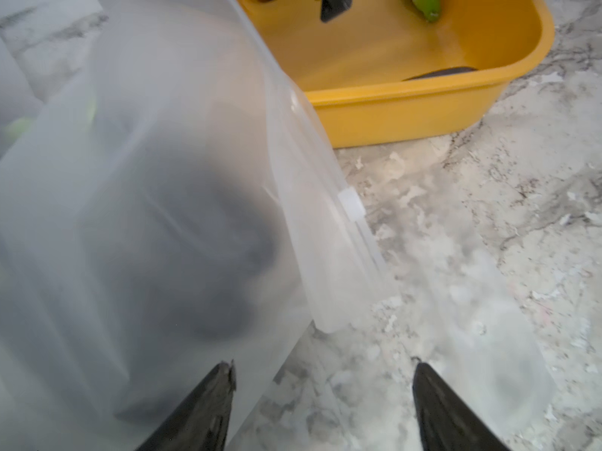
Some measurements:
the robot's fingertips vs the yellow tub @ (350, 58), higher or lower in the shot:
lower
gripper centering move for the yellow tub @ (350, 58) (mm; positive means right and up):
+35, +118
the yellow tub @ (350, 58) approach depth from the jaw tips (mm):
252
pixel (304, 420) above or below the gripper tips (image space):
below
